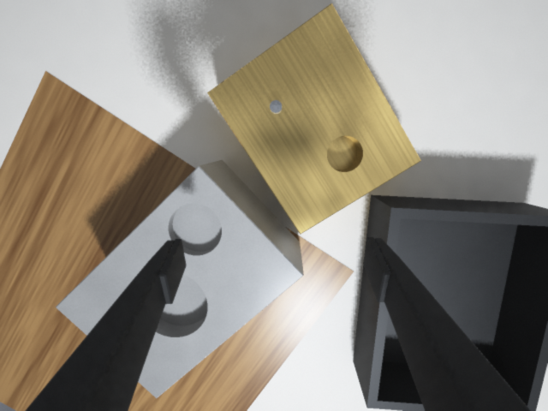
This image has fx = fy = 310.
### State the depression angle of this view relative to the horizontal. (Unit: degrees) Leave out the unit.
78

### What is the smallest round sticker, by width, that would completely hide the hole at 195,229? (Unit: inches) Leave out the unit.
1.1

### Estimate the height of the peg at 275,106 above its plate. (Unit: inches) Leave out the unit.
0.3

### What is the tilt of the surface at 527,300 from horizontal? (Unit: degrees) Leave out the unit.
90

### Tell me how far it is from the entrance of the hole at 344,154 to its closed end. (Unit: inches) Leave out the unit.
0.6

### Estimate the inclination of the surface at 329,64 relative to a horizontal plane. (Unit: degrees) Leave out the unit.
0

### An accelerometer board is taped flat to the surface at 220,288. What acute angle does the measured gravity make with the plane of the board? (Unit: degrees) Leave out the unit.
90

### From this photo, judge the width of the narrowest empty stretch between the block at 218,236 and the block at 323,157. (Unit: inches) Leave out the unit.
0.4

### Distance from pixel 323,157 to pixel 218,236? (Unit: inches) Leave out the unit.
2.8

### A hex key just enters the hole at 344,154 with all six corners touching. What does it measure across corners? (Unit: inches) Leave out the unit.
0.8

